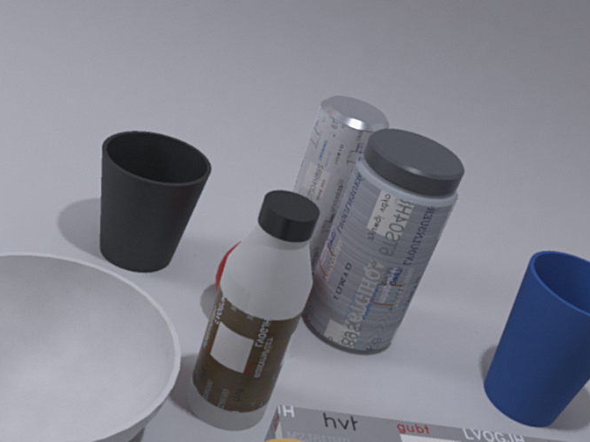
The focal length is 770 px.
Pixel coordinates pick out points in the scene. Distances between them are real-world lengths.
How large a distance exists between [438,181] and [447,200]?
0.02 meters

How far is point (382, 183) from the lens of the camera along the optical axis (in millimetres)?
482

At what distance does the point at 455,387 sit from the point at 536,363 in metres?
0.07

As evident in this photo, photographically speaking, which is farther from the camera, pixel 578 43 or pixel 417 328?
pixel 578 43

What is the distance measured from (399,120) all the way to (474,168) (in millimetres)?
122

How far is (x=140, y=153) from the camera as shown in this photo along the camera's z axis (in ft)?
1.84

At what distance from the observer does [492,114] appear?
111.3cm

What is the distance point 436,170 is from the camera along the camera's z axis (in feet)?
1.57

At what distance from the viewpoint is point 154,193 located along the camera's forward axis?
504 millimetres

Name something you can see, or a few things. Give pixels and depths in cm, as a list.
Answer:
- bottle [255,315]: 40.4 cm
- cup [557,336]: 48.3 cm
- jar [383,238]: 49.2 cm

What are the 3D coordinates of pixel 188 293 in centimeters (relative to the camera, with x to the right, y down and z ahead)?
(-7.5, 5.1, 54.4)

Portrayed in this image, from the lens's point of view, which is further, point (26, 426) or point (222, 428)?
point (222, 428)

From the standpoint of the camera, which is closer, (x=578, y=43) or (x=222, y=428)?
(x=222, y=428)

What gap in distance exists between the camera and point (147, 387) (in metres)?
0.42

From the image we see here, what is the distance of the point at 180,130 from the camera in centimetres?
76.5

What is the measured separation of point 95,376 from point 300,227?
15.4 centimetres

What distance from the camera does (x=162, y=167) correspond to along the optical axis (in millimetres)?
569

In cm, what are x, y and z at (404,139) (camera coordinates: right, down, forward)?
(7.2, -5.4, 50.9)
